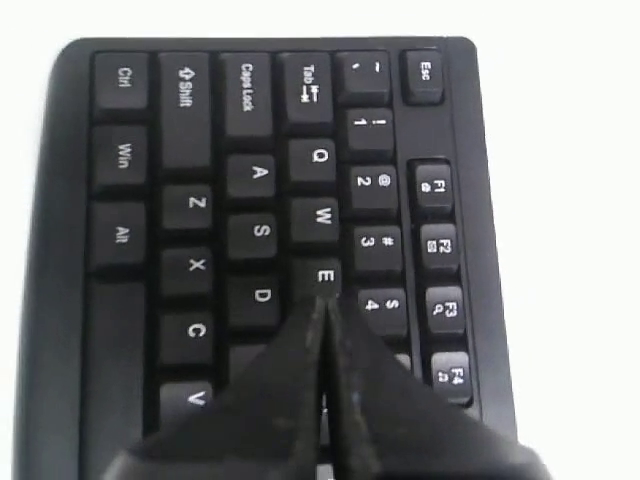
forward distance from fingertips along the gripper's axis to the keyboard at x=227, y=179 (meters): 0.04
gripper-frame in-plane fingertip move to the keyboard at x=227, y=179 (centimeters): left 3 and up 3
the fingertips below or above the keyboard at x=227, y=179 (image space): below
